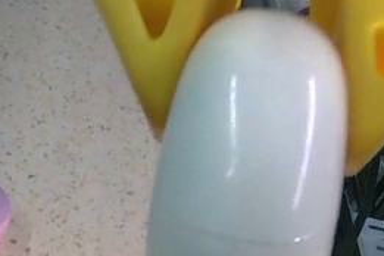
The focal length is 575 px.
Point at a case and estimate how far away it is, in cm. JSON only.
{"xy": [246, 199], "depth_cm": 5.9}
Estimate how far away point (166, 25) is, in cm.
7.0
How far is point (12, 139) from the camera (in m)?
0.388
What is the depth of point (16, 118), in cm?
40.2
